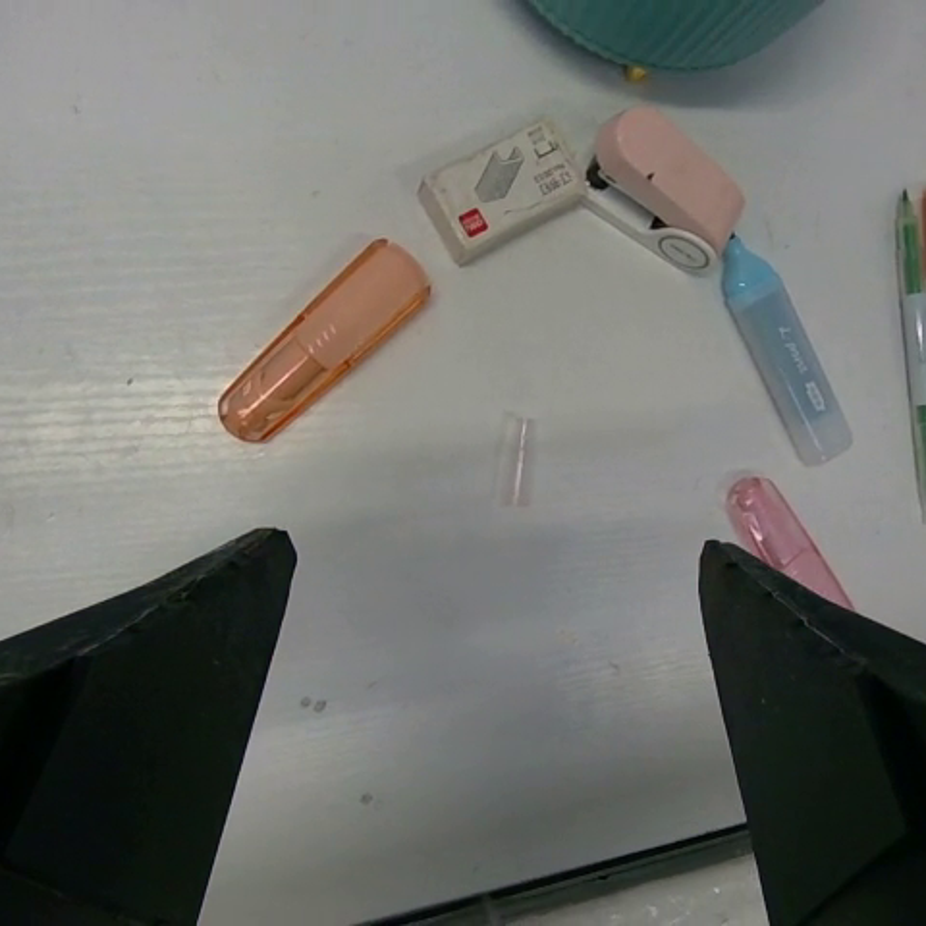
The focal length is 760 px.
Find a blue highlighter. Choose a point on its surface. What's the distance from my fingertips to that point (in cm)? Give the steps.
Where the fingertips would meet: at (490, 555), depth ≈ 14.9 cm
Blue highlighter: at (784, 352), depth ≈ 30.0 cm
Forward = object depth - fingertip depth = 30.0 - 14.9 = 15.1 cm
Right of the fingertips ≈ 11.0 cm
Down from the fingertips ≈ -6.3 cm
Straight-line distance = √(forward² + right² + down²) = √(15.1² + 11.0² + (-6.3)²) = 19.7 cm
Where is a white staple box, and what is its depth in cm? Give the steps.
Position in the image: (500, 191)
Edge pixels: (435, 225), (571, 154)
Apparent size = √((571 - 435)² + (225 - 154)²) = 153 px
Physical size ≈ 5.6 cm
Depth = focal length × physical size / apparent size = 760 × 5.6 / 153 = 27.8 cm
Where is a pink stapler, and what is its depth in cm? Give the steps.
Position in the image: (666, 182)
Edge pixels: (596, 143), (733, 230)
Apparent size = √((733 - 596)² + (230 - 143)²) = 162 px
Physical size ≈ 5.9 cm
Depth = focal length × physical size / apparent size = 760 × 5.9 / 162 = 27.7 cm
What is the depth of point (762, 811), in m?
0.11
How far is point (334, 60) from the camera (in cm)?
26.4
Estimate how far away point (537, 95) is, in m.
0.28
